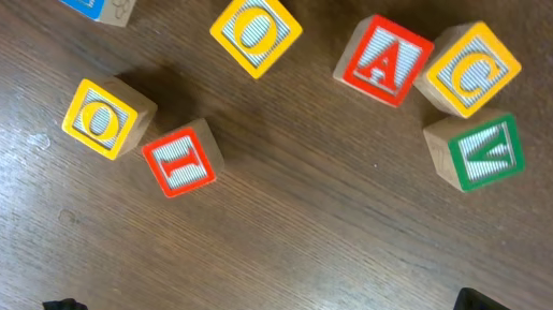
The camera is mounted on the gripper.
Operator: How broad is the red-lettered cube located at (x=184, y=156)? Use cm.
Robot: I'd say 3.6 centimeters.
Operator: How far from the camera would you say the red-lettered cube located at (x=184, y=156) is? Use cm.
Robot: Somewhere near 17.5 centimeters.
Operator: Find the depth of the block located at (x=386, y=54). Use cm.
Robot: Its depth is about 15.1 centimeters.
